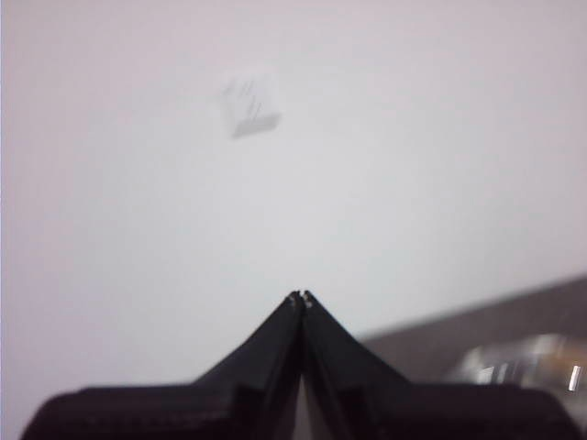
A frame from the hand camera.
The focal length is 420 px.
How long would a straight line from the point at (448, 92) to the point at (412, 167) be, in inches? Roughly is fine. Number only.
6
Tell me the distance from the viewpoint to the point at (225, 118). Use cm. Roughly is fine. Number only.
75
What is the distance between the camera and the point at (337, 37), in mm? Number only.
769
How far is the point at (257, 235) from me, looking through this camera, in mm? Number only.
794
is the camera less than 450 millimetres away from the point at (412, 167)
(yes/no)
No.
